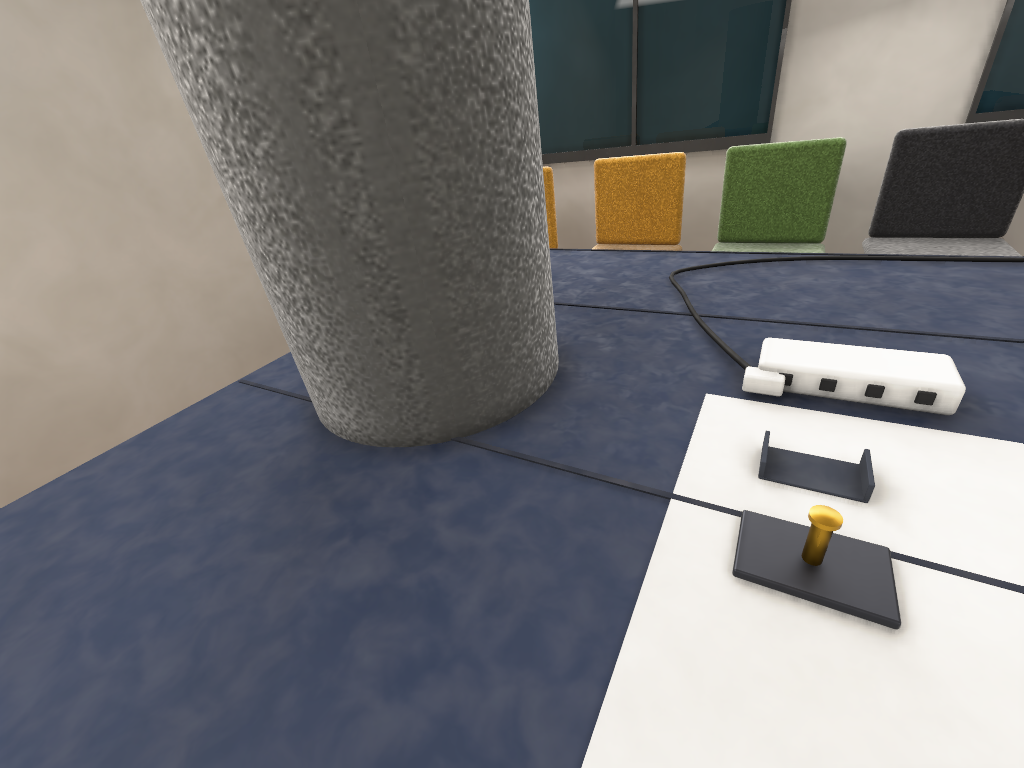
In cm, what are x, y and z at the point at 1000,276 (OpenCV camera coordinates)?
(94.5, -20.8, 86.7)

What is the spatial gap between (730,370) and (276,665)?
2.256ft

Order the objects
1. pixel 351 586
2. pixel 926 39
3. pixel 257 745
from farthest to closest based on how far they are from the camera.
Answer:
pixel 926 39 > pixel 351 586 > pixel 257 745

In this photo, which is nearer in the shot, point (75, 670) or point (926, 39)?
point (75, 670)

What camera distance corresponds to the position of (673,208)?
214.8cm

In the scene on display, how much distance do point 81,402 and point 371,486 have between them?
6.725 ft

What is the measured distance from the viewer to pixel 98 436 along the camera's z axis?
1924 millimetres

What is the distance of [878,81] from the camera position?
2.074m

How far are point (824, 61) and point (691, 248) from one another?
1.037 meters

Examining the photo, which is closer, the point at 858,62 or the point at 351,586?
the point at 351,586

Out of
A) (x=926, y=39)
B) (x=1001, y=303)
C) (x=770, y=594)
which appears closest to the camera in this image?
(x=770, y=594)

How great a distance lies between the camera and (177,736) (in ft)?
1.169

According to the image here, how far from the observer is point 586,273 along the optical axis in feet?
3.907

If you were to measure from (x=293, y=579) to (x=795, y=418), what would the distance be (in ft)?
2.068

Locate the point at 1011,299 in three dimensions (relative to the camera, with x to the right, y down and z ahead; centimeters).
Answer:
(87.5, -14.8, 78.5)

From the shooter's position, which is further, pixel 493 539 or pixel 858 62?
pixel 858 62

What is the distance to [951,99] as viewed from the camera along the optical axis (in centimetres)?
199.4

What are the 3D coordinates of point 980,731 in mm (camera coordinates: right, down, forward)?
(308, 229, 295)

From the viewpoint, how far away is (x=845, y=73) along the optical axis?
2.113 meters

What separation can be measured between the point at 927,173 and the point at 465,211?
7.253ft

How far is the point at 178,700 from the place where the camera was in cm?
38.0

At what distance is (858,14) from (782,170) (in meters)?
0.840

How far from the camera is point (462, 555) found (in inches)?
18.50
